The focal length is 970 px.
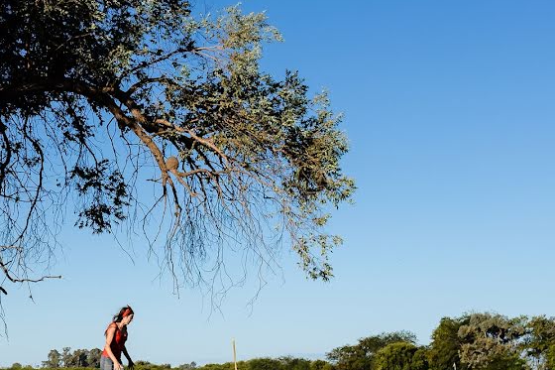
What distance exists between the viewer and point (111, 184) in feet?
85.3

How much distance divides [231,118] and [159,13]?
127 inches

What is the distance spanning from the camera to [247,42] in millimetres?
21994

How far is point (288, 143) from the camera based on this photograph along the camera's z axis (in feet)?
73.5

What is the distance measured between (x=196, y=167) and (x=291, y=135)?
7.57ft

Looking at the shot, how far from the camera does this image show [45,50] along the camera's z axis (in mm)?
21663

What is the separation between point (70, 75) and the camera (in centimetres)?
2210

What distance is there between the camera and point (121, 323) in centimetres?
1816

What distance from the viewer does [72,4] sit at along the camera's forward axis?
823 inches

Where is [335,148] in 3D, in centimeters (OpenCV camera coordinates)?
(134, -85, 2254)

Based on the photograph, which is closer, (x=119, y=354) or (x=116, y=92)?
(x=119, y=354)

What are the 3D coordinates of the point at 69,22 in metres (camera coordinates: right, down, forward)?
(-4.58, -3.58, 21.48)

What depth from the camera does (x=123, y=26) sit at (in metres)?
22.3

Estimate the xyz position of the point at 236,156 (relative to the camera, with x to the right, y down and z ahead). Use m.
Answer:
(-0.92, -0.64, 21.79)

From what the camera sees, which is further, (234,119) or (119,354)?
(234,119)

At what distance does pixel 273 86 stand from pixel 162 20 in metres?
3.13

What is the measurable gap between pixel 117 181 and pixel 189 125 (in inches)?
177

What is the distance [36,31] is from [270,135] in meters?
5.62

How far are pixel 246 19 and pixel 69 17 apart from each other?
389cm

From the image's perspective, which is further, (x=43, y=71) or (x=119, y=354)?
(x=43, y=71)

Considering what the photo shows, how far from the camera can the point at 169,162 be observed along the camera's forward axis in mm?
21792
